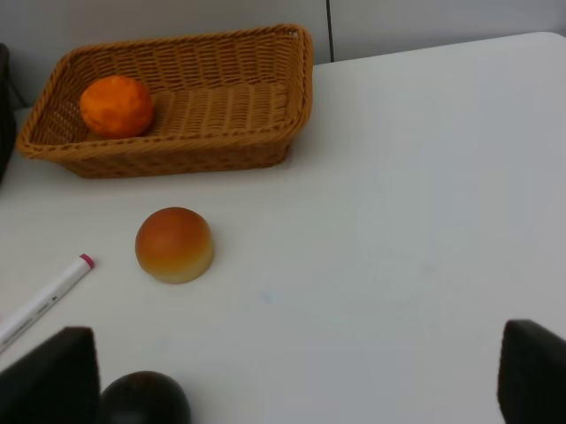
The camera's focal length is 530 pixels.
The spot at pixel <269, 102> — depth?
0.613 m.
Which of these two is further from the camera: the spot at pixel <287, 231>, the spot at pixel <354, 358>?
The spot at pixel <287, 231>.
Which would the camera see as farther away: the spot at pixel <78, 78> or the spot at pixel <540, 397>?
The spot at pixel <78, 78>.
I'm trying to figure out if the spot at pixel <256, 356> or the spot at pixel <126, 216> is closer to the camera. Which?
The spot at pixel <256, 356>.
What's the straight distance from the spot at pixel <354, 358> over to the spot at pixel <78, 78>?
0.451 m.
Roughly how far is the spot at pixel <287, 231> from the spot at pixel <540, 397> in the actual scene?
0.385 m.
